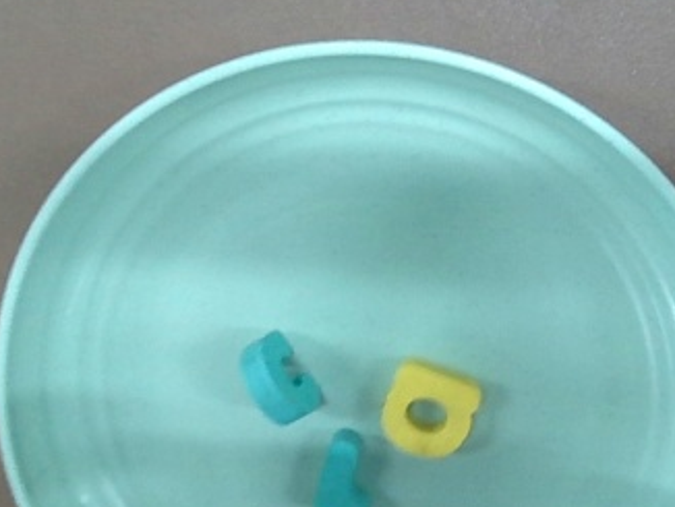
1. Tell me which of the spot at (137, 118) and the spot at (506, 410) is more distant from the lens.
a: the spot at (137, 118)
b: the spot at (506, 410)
b
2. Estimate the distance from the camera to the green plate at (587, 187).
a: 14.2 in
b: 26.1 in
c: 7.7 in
c
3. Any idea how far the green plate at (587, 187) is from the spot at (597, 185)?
0.1 in
